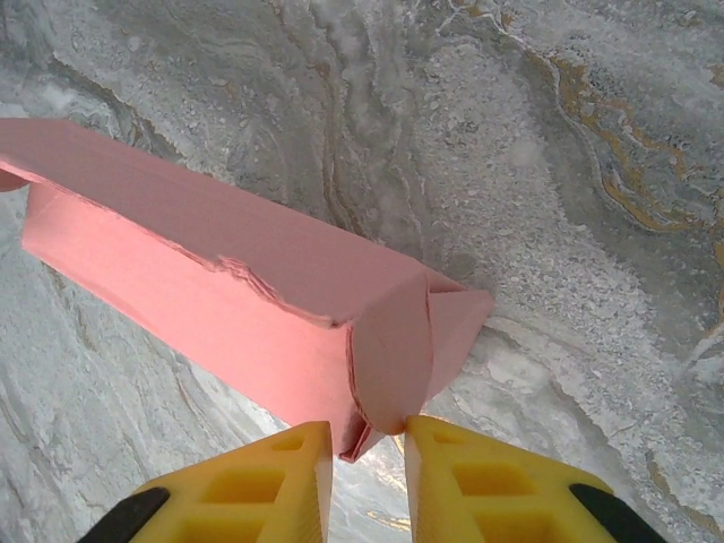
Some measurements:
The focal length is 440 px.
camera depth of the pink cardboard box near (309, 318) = 76 millimetres
